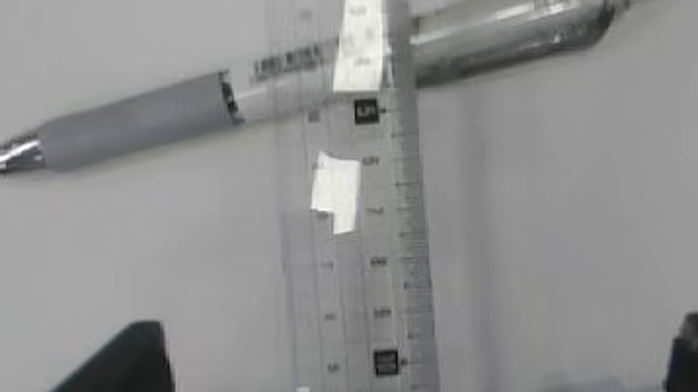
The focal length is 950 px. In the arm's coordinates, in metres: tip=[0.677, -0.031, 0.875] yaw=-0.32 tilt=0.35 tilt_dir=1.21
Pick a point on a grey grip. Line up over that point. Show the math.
Grey grip: at (192, 108)
Going straight down, the gripper lands at: (400, 239)
Error right in the image ~ -0.043 m
Error up in the image ~ 0.027 m
Image right, in the arm's axes = (cos(yaw), sin(yaw)) = (cos(-0.32), sin(-0.32)) = (0.949, -0.315)
Image up, in the arm's axes = (-sin(yaw), cos(yaw)) = (0.315, 0.949)
Move = error right * image right + error up * image up = -0.043 * (0.949, -0.315) + 0.027 * (0.315, 0.949) = (-0.032, 0.039) m
Goal = tip + move = (0.677, -0.031) + (-0.032, 0.039) = (0.645, 0.008) m
Distance to move = sqrt((-0.032)**2 + 0.039**2) = 0.050 m
Lined up already (within 0.02 m)? 0.050 >= 0.02, so no
